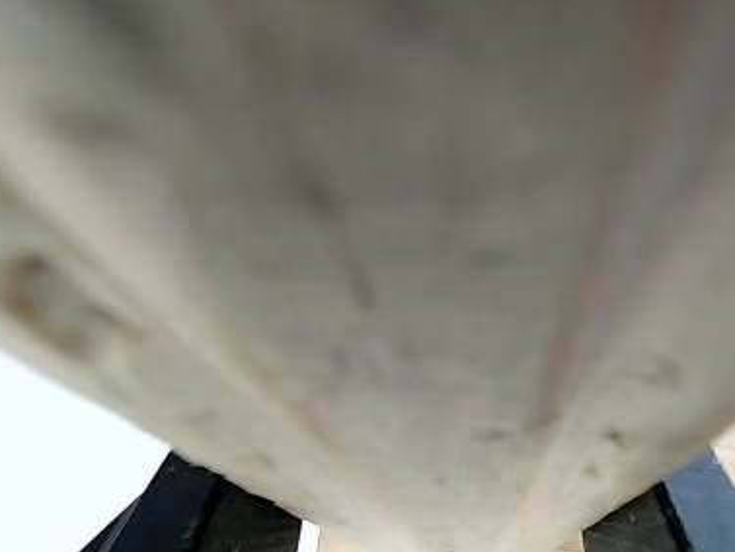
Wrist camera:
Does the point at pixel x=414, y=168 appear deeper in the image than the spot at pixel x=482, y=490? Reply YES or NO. NO
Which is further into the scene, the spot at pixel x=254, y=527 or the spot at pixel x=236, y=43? spot at pixel x=254, y=527
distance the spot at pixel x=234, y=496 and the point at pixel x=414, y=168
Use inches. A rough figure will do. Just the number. 2
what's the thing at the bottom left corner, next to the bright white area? a black part, probably a gripper finger
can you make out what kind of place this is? No, something close to the lens blocks nearly all of the view, so the setting can't be made out.
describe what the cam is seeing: A blurry, grey-beige surface with darker marks and ridges fills most of the frame, with dark parts at the bottom left and right and a bright white patch at lower left.
